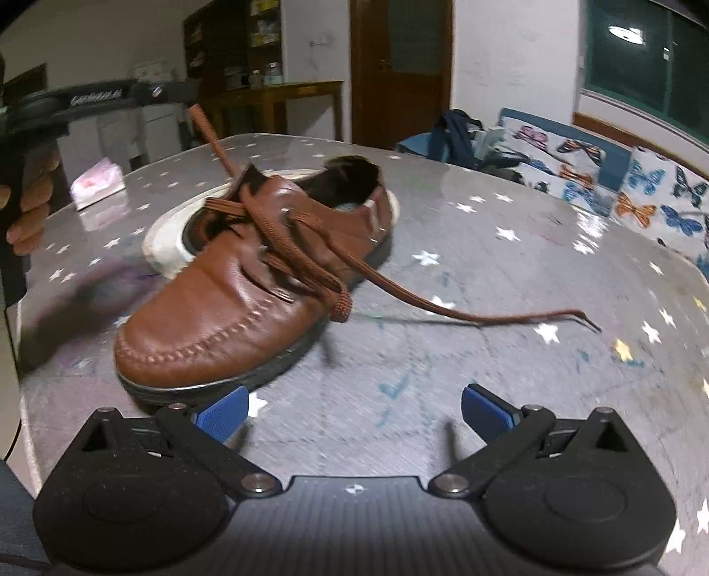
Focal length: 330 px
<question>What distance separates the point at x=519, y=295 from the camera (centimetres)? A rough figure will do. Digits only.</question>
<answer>25</answer>
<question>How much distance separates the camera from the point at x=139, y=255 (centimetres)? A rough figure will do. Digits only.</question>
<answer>31</answer>
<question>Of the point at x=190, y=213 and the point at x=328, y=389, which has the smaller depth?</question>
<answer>point at x=328, y=389</answer>
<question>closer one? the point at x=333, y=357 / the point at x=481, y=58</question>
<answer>point at x=333, y=357</answer>
